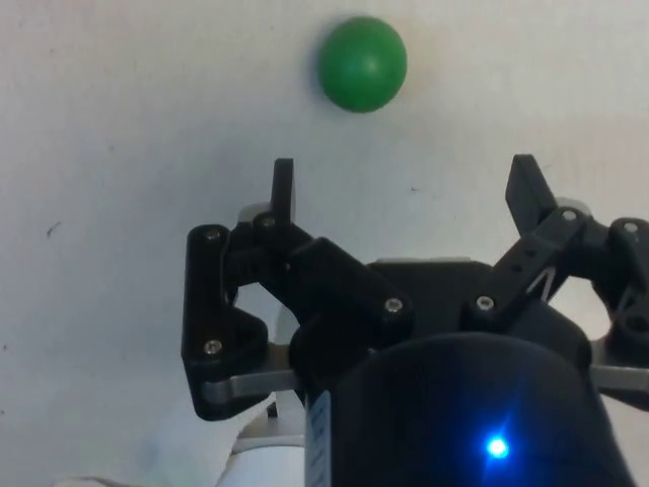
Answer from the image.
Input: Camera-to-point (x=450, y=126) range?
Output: 0.349 m
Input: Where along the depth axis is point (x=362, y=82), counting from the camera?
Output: 0.288 m
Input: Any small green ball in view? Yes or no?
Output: yes
